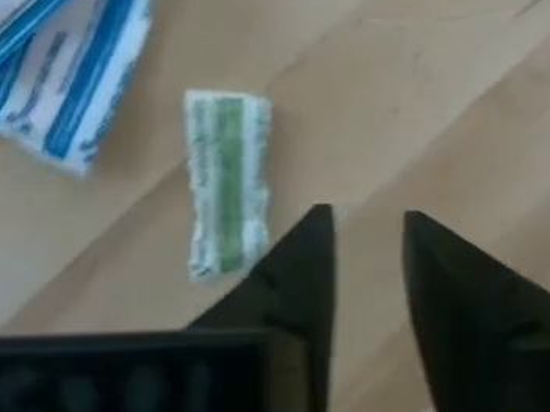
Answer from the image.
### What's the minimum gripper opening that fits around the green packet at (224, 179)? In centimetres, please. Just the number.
2.2

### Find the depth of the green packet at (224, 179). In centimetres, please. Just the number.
14.1

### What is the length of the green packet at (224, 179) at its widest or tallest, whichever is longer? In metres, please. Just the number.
0.054

